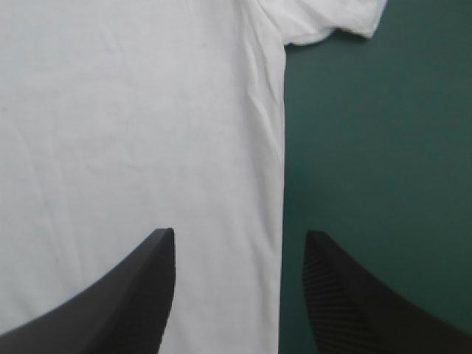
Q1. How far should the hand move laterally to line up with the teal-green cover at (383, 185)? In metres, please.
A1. It comes to 0.097 m right.

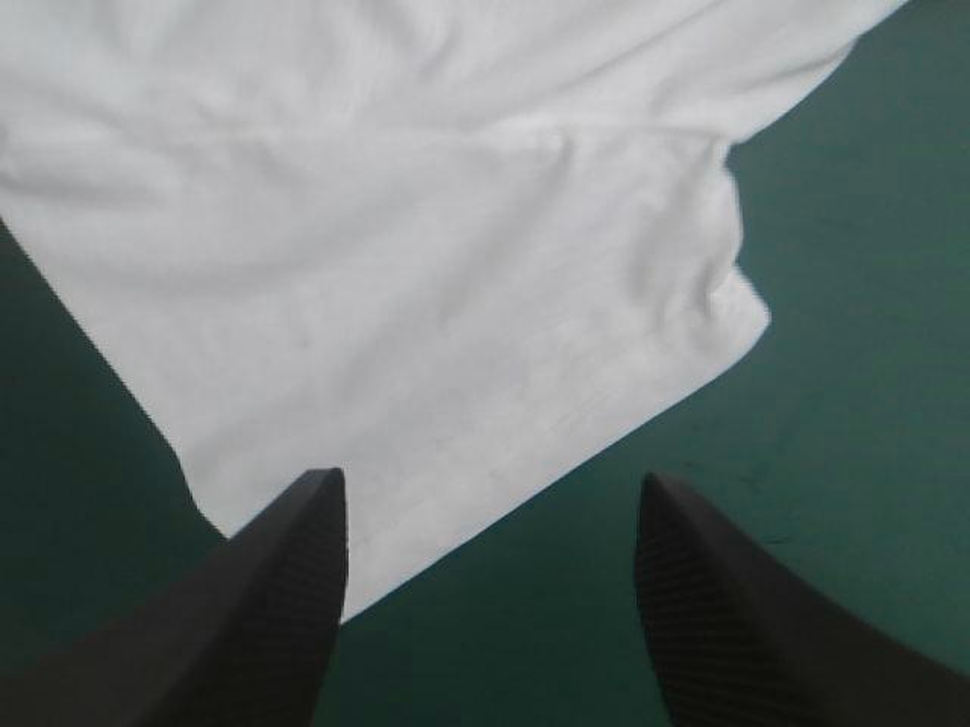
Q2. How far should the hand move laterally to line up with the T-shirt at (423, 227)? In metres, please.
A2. It comes to 0.021 m left.

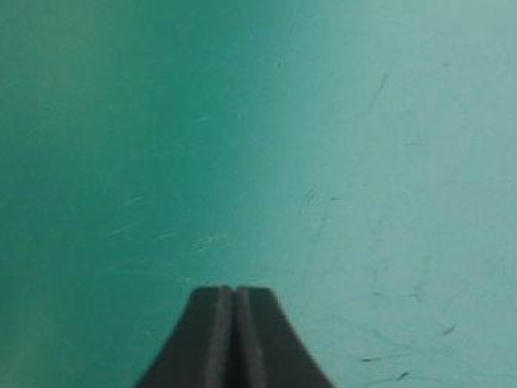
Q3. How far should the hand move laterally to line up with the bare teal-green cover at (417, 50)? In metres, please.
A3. It comes to 0.115 m right.

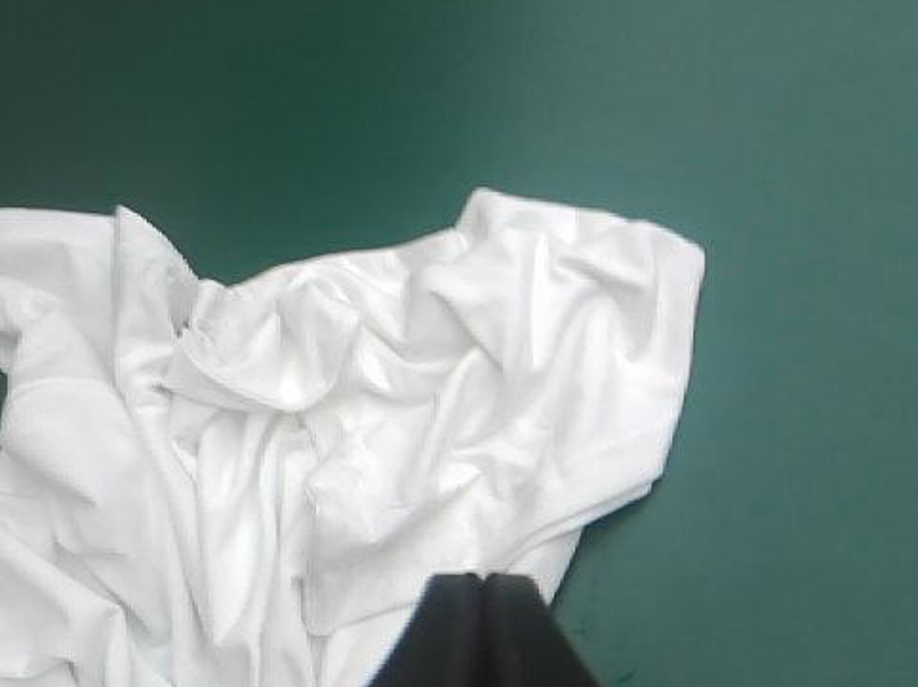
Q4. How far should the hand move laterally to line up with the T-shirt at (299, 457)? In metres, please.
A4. It comes to 0.075 m left.

